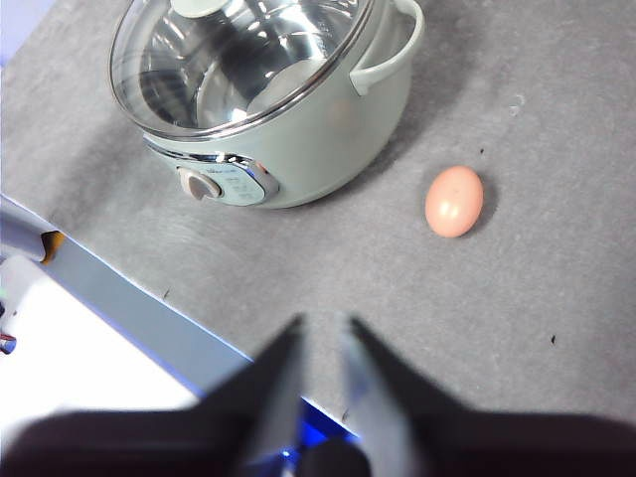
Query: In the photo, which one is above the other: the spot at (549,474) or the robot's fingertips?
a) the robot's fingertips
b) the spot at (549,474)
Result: a
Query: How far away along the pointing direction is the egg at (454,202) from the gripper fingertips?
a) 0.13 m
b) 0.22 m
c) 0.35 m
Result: b
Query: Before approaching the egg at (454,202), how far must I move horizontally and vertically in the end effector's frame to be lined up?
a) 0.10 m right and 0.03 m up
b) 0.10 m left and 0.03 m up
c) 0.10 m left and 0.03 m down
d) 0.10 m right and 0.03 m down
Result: d
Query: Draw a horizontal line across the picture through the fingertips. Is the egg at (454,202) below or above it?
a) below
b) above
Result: b
